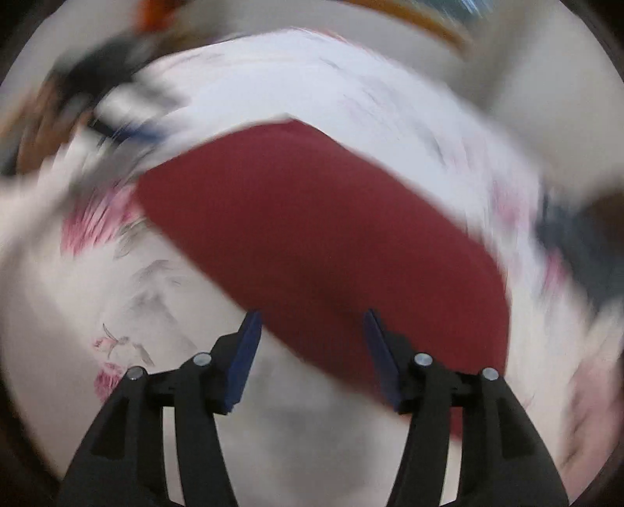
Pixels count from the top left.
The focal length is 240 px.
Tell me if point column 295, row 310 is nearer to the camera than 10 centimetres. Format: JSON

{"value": false}

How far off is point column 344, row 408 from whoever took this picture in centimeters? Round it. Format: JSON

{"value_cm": 16}

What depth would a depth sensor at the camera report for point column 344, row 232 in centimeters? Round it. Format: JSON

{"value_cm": 21}

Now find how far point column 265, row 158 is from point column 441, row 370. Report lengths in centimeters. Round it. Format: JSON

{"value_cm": 26}

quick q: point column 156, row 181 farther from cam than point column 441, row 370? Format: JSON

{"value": true}

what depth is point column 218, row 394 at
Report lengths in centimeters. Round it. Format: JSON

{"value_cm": 6}

